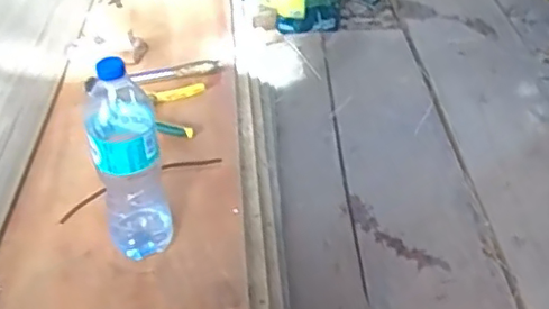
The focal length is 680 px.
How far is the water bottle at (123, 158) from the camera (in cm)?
81.6
